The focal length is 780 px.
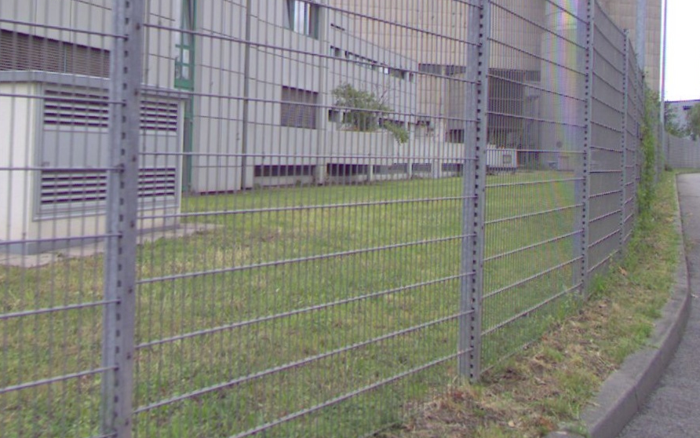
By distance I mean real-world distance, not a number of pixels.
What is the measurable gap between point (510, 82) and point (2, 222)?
5283 millimetres

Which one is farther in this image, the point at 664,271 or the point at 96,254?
the point at 664,271

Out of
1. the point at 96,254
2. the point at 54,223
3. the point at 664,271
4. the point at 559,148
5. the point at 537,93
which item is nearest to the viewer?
the point at 537,93

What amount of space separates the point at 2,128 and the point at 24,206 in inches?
32.7

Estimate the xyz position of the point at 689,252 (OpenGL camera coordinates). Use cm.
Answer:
(417, -35, -1101)

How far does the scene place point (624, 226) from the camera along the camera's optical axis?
877 cm

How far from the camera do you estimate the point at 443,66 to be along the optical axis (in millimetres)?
4086

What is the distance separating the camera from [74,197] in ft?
26.5

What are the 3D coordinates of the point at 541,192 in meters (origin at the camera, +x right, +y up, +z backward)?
(4.09, 0.60, -18.43)

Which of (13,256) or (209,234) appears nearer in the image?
(13,256)

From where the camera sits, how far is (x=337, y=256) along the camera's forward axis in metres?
8.22

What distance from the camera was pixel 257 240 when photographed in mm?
8997

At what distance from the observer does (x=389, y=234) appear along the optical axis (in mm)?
9684

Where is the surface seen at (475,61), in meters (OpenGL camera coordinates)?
(0.67, 0.84, -4.42)

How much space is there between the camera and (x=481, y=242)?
967 centimetres

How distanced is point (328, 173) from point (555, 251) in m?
28.3

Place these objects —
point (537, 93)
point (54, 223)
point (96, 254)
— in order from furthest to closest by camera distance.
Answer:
point (54, 223)
point (96, 254)
point (537, 93)

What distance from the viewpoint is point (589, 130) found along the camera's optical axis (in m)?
6.69

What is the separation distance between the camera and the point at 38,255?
7.23 m

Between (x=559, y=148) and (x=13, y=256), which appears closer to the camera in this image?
(x=559, y=148)

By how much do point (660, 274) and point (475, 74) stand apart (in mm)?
4836

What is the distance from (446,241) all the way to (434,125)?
576 centimetres

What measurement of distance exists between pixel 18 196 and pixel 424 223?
226 inches
